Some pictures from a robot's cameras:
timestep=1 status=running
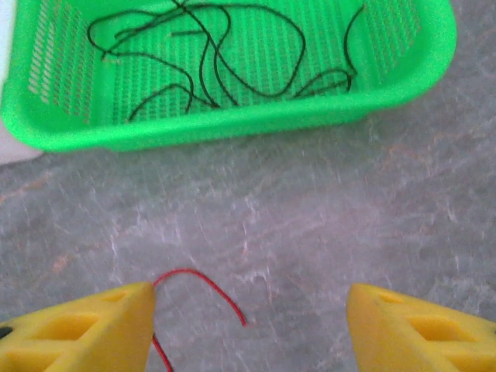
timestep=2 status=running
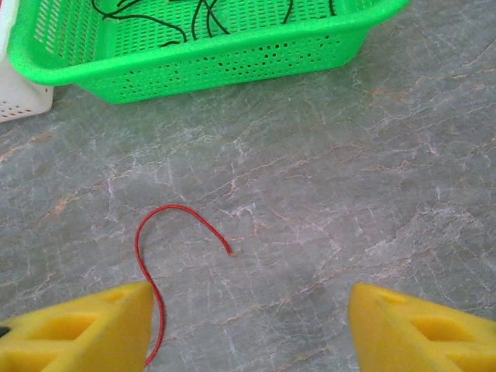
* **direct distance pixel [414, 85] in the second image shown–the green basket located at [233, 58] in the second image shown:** 19 cm.
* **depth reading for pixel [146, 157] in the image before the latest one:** 33 cm.
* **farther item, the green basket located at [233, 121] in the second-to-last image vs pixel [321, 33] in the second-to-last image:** Pixel [321, 33] in the second-to-last image.
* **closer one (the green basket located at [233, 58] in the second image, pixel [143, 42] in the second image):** The green basket located at [233, 58] in the second image.
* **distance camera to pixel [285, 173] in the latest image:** 30 cm.
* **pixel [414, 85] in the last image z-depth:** 31 cm.
